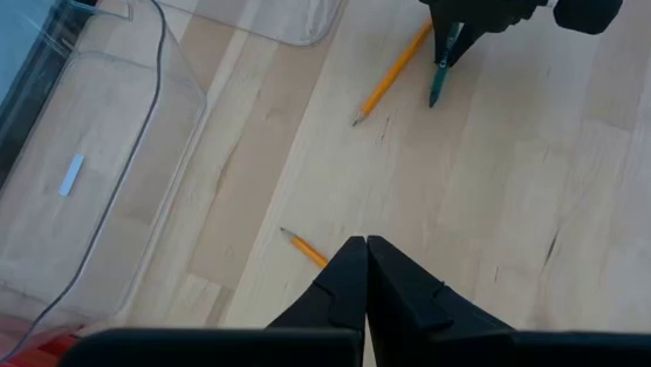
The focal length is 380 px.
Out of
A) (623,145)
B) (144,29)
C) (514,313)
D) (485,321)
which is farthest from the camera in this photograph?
(144,29)

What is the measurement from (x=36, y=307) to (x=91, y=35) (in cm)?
25.8

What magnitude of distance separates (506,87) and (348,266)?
325 millimetres

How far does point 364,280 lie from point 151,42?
1.246ft

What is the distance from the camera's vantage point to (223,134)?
1.144 feet

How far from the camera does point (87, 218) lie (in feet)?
1.11

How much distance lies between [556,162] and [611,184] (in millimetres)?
49

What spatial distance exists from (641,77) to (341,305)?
41.3 centimetres

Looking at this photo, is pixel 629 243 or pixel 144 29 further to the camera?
pixel 144 29

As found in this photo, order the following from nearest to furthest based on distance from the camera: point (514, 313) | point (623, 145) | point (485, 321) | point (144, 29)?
1. point (485, 321)
2. point (514, 313)
3. point (623, 145)
4. point (144, 29)

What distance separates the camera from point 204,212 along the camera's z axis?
1.094ft

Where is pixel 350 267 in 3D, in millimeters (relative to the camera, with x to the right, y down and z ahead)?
(5, 18, 82)

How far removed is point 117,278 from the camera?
325 mm

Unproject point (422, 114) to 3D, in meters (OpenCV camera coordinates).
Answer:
(0.088, -0.062, 0.343)

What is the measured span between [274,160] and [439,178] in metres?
0.15

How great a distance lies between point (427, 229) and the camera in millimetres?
320

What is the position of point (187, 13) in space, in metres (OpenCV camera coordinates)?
(-0.136, -0.168, 0.379)

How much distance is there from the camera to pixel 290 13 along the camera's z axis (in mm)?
373

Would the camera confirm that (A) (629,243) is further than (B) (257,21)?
No

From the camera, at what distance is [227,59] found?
36.5 centimetres

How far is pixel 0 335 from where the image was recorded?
10.51 inches

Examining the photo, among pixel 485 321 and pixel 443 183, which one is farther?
pixel 443 183

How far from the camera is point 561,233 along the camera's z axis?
0.31 metres
